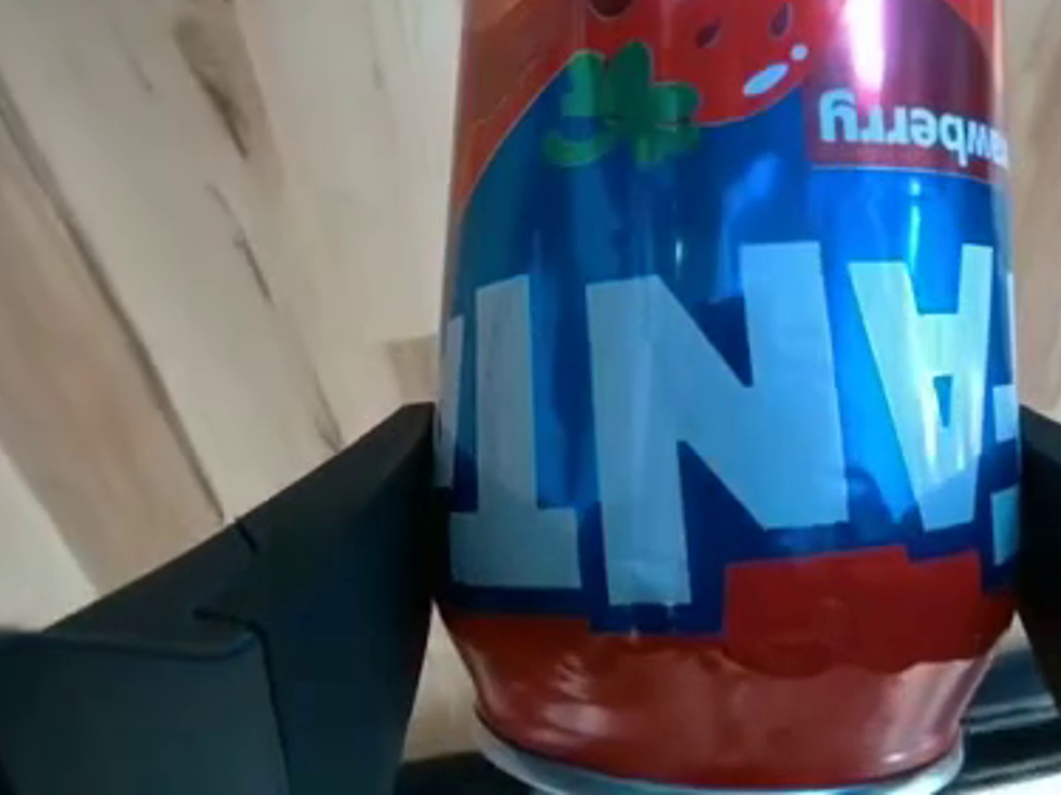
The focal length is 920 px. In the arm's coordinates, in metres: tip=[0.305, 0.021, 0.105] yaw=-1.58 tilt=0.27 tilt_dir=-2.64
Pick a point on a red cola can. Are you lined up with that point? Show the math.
Red cola can: at (728, 451)
Spot straight below the gripper: (736, 443)
Error right in the picture ≈ -0.007 m
Error up in the picture ≈ 0.025 m
Picture right, in the arm's axes = (cos(yaw), sin(yaw)) = (cos(-1.58), sin(-1.58)) = (-0.009, -1.000)
Picture up, in the arm's axes = (-sin(yaw), cos(yaw)) = (1.000, -0.009)
Move = error right · picture right + error up · picture up = -0.007 · (-0.009, -1.000) + 0.025 · (1.000, -0.009) = (0.025, 0.007) m
Target = tip + move = (0.305, 0.021) + (0.025, 0.007) = (0.330, 0.028) m
Distance to move = √(0.025² + 0.007²) = 0.026 m
Lined up (within 0.02 m)? 0.026 ≥ 0.02, so no
